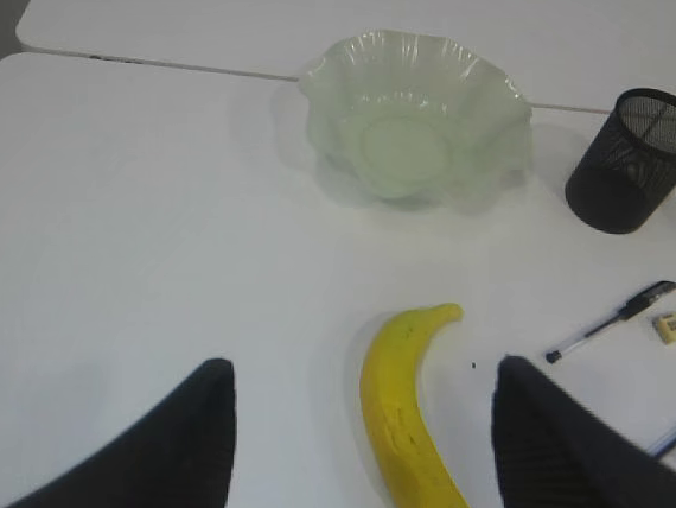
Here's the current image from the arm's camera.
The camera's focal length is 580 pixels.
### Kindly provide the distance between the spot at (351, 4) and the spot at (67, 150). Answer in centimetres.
36.5

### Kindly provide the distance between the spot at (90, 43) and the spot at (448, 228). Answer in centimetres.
40.1

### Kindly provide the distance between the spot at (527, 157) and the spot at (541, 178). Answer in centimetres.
6.7

